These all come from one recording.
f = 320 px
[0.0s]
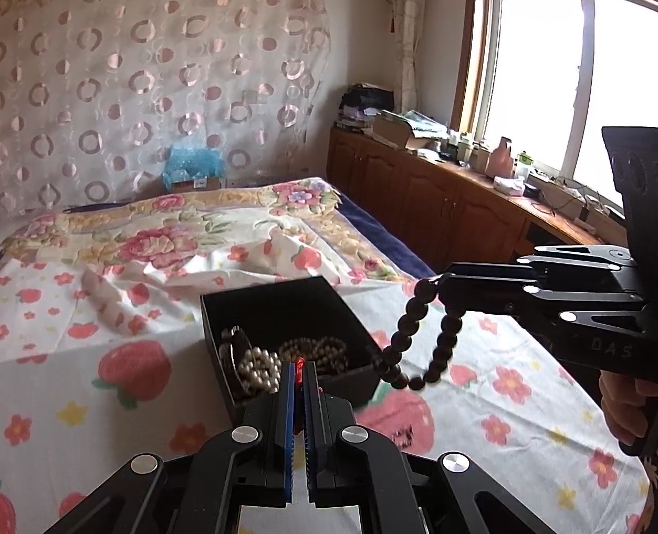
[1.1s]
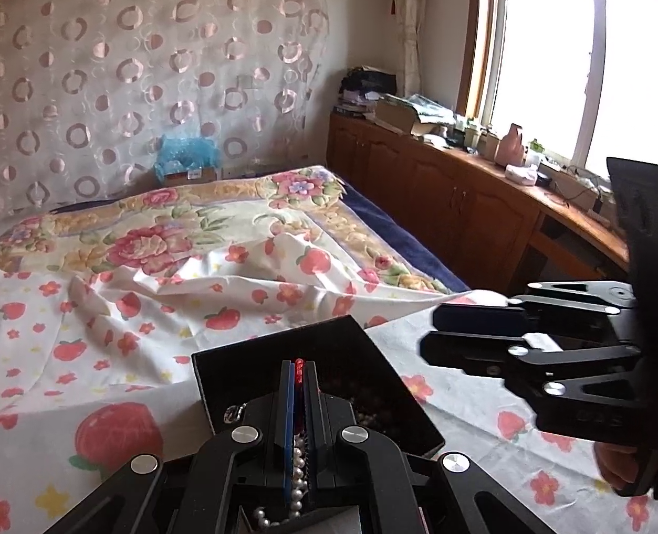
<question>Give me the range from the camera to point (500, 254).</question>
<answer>1.28m</answer>
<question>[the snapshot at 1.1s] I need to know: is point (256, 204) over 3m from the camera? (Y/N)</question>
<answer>N</answer>
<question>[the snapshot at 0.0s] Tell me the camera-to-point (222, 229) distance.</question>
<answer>1.09m</answer>
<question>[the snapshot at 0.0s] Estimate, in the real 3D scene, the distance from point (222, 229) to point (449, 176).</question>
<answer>1.09m</answer>
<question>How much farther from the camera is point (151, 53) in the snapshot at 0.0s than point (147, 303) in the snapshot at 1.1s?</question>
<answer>0.68m</answer>
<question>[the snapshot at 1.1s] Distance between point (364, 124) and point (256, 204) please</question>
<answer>1.05m</answer>
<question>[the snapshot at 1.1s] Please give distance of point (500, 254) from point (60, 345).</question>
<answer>1.55m</answer>
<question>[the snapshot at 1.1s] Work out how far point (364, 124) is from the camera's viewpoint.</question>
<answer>1.84m</answer>
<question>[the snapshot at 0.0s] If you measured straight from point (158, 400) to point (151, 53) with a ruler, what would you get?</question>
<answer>1.93m</answer>
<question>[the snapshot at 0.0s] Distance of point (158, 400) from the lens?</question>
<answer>0.23m</answer>
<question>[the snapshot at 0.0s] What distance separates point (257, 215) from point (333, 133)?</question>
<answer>1.28m</answer>
